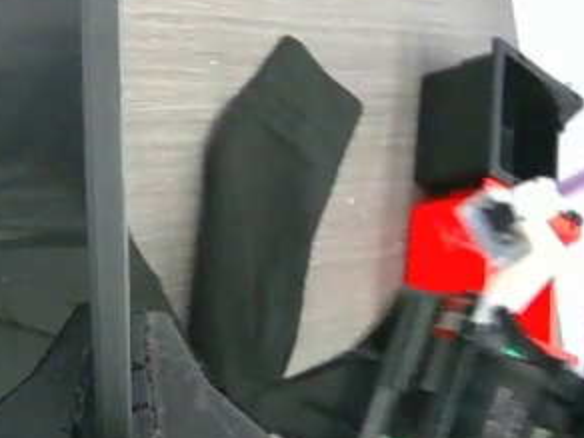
Q1. What's the length of the vector from the surface at column 5, row 131 to the surface at column 23, row 221?
A1. 2.0 cm

Q2. Between the surface at column 477, row 231 and the surface at column 23, row 221, what's closest to the camera?
A2. The surface at column 23, row 221

Q3. Is the surface at column 101, row 367 nearer the camera than the surface at column 453, row 409 is? True or false?
A3. True

Q4. From the camera's point of view, is the surface at column 193, row 55 more than 100 cm away? True or false?
A4. False

Q5. Where along the depth axis is the surface at column 319, row 165, counting from the camera?
A5. 66.5 cm

Q6. Find the real distance, not the image one, between the surface at column 193, row 55 and the surface at column 101, row 367.
A6. 51.9 cm

